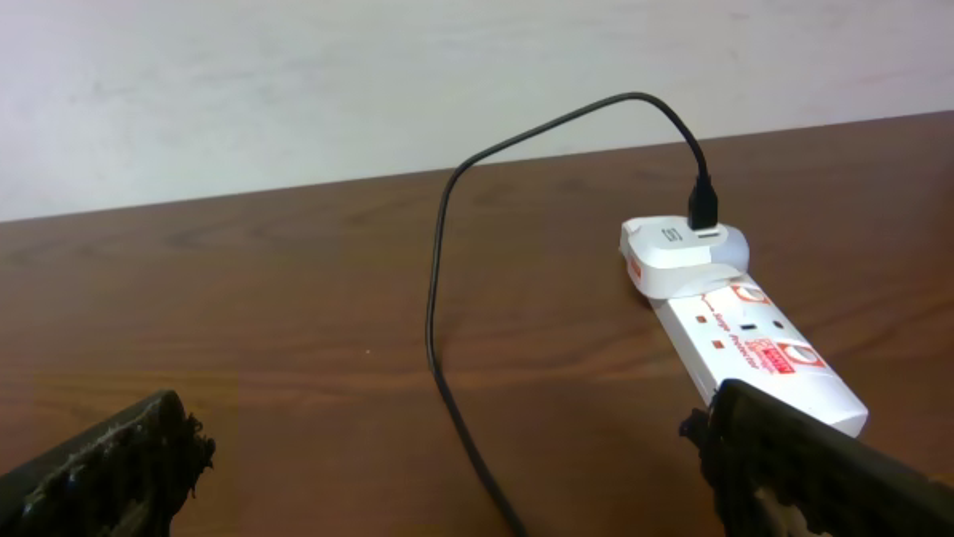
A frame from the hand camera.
In a horizontally flipped, selfie-style version of this photo, is the black plug on the right or left?
Answer: Left.
If this photo were rotated 180 degrees, would the black plug end up right of centre?
Answer: No.
If the wrist camera were remounted upside down, on which side of the gripper would the white adapter block at column 735, row 338 show up in its photos, right or left?
Answer: Left.
